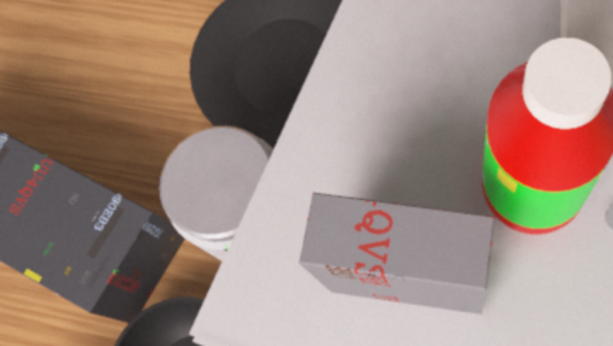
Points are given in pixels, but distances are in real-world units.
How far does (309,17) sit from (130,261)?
23.0cm

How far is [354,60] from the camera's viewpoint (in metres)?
0.438

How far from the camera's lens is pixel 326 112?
432mm

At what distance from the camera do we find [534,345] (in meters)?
0.377

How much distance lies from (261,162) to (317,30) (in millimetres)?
164

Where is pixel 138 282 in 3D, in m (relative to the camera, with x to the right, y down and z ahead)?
(-0.112, 0.074, 0.556)

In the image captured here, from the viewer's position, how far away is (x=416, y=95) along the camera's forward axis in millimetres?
425

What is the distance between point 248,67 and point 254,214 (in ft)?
0.728

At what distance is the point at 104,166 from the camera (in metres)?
0.621

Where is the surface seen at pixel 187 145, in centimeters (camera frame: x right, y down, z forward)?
(-7.4, -1.8, 50.9)

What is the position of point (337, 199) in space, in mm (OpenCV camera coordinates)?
(13, 11, 327)

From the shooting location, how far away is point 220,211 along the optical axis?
0.492 m

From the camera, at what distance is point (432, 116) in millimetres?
420

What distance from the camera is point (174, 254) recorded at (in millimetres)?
588

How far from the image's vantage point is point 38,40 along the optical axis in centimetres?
66.4
